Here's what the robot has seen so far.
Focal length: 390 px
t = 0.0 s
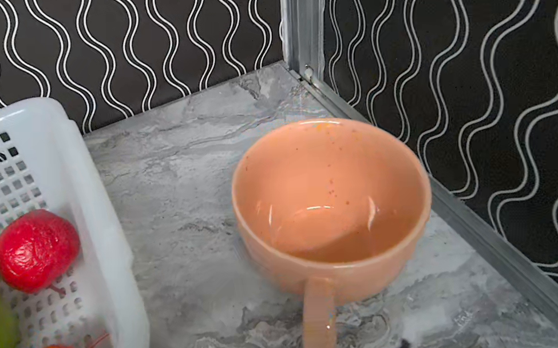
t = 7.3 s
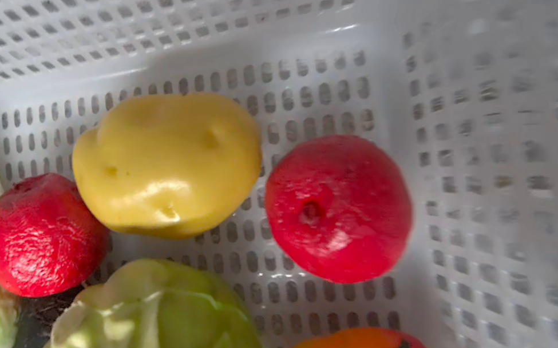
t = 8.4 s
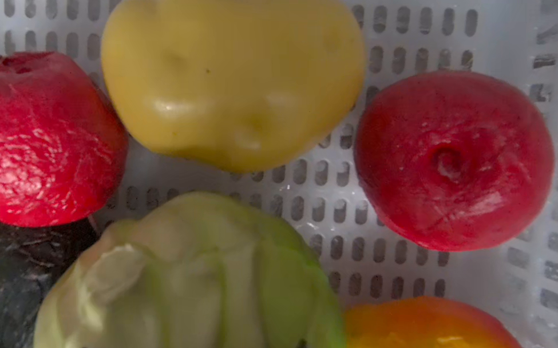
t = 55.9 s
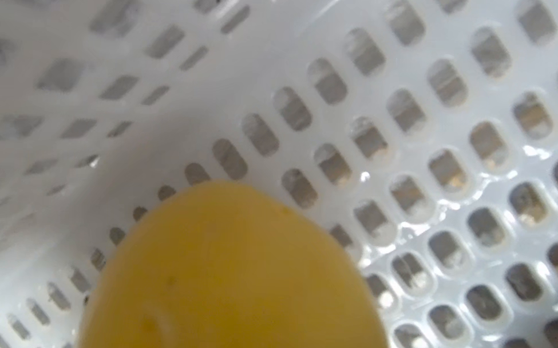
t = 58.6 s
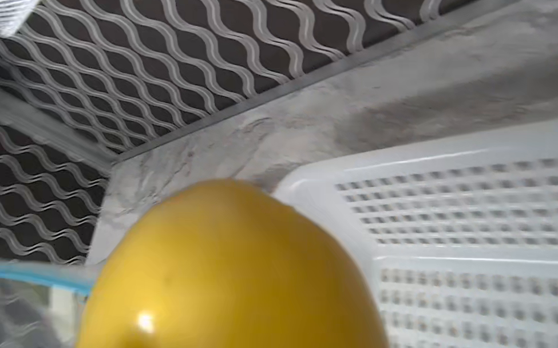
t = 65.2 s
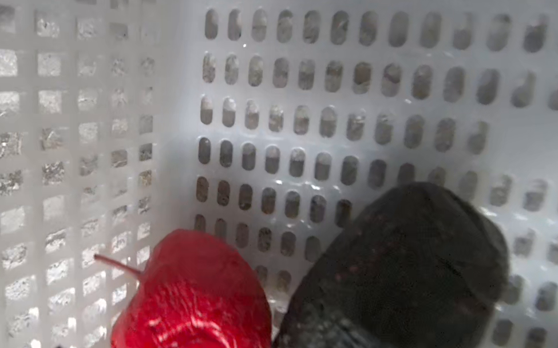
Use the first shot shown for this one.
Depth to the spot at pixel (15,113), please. about 0.281 meters
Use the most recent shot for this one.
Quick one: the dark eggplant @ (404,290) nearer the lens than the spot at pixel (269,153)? yes
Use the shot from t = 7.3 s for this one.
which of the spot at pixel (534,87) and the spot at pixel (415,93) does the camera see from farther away the spot at pixel (415,93)
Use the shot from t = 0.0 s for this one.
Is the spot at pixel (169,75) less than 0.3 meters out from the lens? no
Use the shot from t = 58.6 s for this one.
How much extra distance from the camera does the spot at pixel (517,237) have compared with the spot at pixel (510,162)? about 0.049 meters
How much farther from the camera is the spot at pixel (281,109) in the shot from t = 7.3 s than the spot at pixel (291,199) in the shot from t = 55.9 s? 0.112 meters
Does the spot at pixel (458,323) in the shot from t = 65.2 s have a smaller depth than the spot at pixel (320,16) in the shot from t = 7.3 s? yes
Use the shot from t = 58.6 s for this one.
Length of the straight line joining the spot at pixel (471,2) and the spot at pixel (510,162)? about 0.258 meters
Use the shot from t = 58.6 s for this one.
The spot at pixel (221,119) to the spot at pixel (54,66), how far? about 0.291 meters
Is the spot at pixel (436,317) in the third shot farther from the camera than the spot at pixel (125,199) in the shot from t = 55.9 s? yes
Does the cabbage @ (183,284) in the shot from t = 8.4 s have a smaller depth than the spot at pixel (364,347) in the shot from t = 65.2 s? yes
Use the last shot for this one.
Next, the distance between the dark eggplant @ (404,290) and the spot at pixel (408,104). about 0.060 meters
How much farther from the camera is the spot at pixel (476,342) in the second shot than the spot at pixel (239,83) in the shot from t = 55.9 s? 0.089 meters
